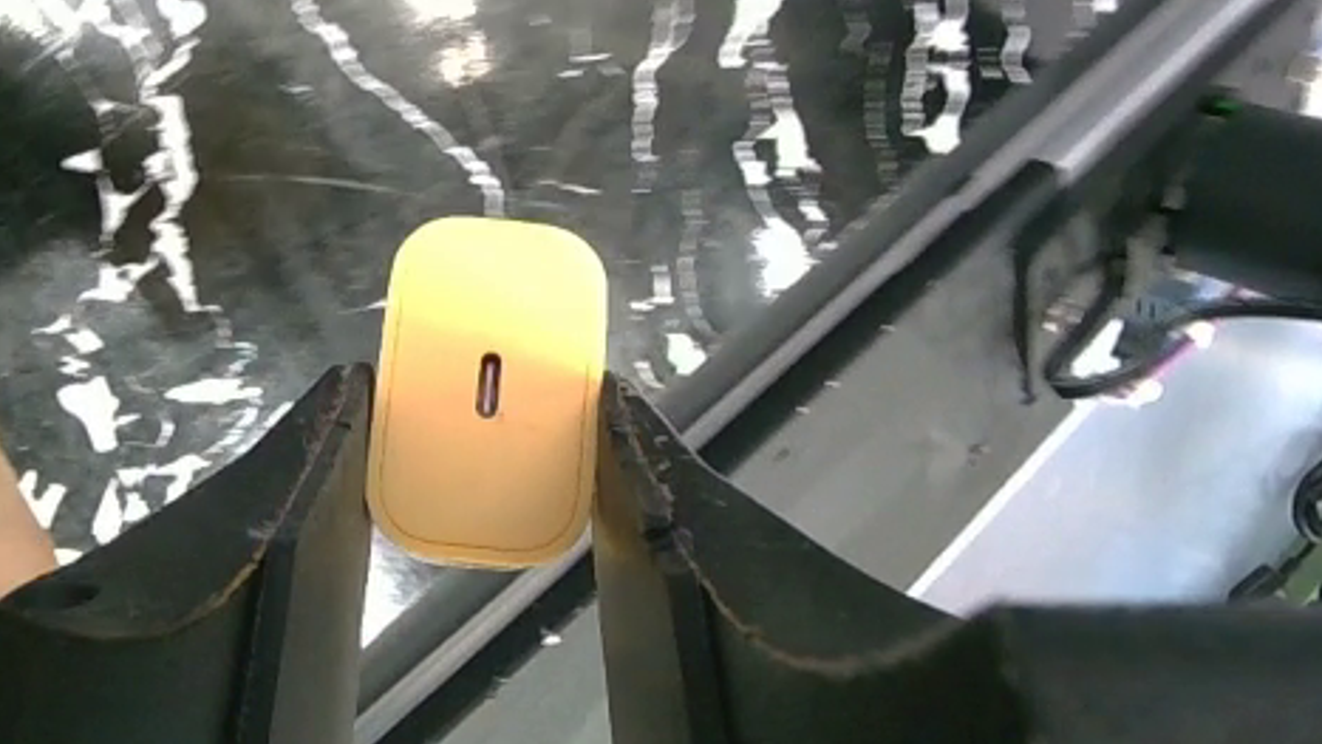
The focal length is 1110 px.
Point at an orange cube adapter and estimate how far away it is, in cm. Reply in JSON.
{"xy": [499, 304], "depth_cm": 13.6}
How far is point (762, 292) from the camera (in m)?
0.284
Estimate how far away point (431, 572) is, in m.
0.244
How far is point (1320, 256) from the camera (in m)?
0.346
